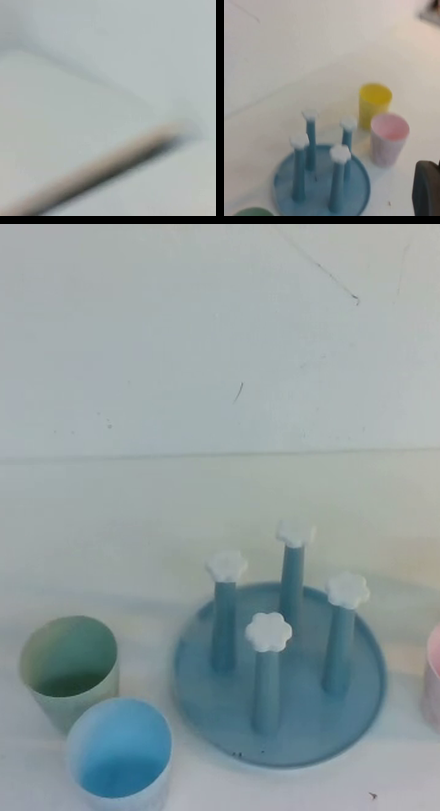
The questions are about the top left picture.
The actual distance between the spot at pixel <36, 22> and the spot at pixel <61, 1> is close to 14.2 cm.
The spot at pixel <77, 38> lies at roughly 110.4 cm from the camera.
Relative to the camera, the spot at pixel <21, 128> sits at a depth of 97.7 cm.
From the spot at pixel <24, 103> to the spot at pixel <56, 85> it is 8.7 cm.
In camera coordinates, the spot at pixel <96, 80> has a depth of 110.2 cm.
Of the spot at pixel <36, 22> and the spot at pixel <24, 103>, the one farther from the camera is the spot at pixel <36, 22>.
